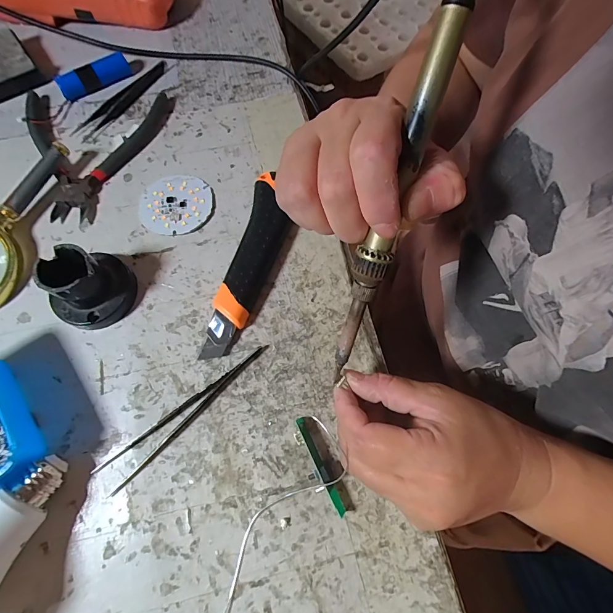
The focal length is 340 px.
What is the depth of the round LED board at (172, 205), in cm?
29.0
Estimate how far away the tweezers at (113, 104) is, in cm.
32.2
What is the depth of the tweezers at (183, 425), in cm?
23.3
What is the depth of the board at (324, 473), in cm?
21.7
